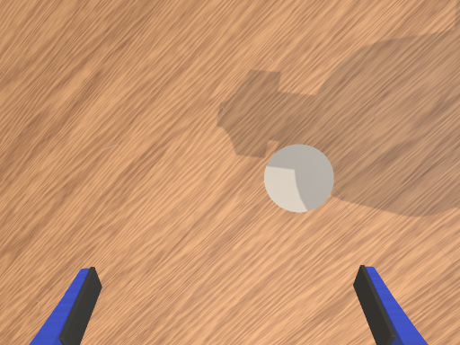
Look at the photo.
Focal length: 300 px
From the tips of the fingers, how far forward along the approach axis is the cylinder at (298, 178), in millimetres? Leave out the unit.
94
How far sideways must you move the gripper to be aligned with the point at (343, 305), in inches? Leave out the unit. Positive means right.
3.7
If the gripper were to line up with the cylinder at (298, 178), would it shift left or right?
right
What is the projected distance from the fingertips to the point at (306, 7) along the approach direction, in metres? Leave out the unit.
0.193
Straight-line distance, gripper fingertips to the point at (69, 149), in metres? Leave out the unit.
0.231
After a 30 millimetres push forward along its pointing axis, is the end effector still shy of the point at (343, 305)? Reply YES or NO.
YES
